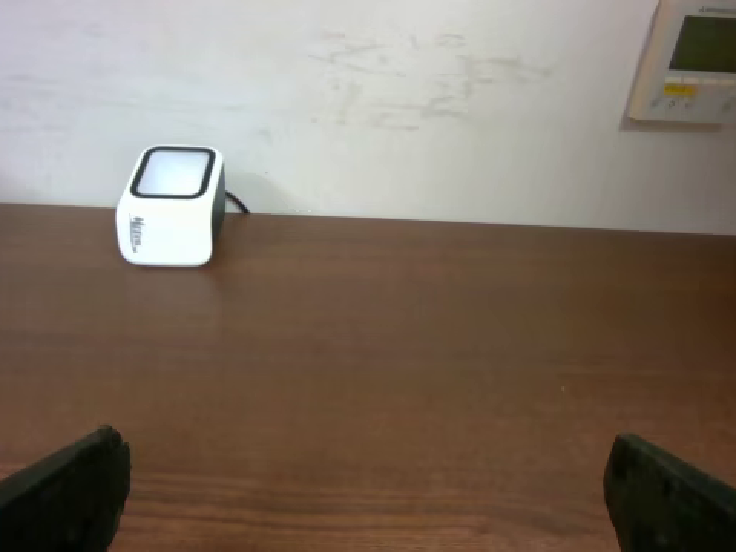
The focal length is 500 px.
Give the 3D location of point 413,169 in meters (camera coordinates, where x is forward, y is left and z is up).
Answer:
(0.603, -0.055, 0.129)

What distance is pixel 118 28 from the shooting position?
521mm

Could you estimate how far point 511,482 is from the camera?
0.296 m

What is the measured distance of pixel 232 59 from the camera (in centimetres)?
53.8

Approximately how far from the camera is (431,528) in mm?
267

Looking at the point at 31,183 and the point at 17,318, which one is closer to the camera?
the point at 17,318

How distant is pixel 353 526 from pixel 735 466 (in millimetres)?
248

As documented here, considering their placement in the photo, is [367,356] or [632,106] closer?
[367,356]

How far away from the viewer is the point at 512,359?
398mm

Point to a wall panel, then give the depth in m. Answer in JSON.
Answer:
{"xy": [730, 57], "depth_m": 0.527}

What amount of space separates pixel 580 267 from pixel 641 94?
20.4 centimetres

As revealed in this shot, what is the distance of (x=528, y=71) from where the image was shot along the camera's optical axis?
0.545 m

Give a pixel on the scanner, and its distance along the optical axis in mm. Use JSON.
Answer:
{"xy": [167, 206], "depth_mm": 473}

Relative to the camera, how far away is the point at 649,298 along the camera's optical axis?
0.500 metres

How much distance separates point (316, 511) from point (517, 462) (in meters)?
0.127

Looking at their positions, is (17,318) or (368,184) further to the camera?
(368,184)

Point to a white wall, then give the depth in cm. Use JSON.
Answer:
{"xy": [414, 106], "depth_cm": 56.5}

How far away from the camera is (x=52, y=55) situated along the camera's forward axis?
533 millimetres

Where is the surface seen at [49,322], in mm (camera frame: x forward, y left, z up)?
(403, 261, -38)

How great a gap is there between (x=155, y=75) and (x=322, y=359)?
383 mm
